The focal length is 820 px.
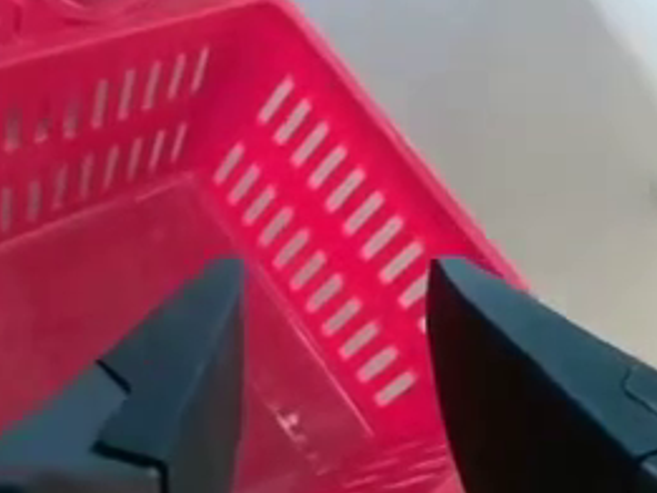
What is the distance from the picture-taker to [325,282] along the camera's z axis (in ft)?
0.683

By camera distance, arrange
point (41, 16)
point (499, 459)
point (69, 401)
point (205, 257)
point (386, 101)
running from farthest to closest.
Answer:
point (386, 101) → point (205, 257) → point (41, 16) → point (499, 459) → point (69, 401)

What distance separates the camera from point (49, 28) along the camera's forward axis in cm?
17.5

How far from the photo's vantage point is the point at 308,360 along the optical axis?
0.214 m

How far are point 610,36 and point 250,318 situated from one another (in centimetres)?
24.0

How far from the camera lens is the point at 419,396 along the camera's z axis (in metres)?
0.198

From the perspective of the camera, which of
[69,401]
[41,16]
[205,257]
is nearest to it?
[69,401]

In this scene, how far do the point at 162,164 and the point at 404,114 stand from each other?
0.100 meters

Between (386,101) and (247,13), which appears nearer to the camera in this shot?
(247,13)

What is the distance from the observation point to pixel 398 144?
7.14 inches

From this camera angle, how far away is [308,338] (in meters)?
0.216

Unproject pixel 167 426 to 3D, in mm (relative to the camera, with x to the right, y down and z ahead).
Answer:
(-12, 14, 64)

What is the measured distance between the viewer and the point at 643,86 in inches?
13.95

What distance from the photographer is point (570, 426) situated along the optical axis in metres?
0.073

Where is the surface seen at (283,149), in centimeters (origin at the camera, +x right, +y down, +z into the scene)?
(-1.1, -2.4, 20.1)

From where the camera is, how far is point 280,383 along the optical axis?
8.21 inches

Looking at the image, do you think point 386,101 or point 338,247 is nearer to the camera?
point 338,247

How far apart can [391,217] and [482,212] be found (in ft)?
0.302

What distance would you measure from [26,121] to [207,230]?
64mm

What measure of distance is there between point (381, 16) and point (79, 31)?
6.44 inches

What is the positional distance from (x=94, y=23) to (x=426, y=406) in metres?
0.115

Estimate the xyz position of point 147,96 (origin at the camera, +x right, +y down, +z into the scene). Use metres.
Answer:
(-0.043, -0.035, 0.189)

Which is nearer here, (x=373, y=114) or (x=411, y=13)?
(x=373, y=114)
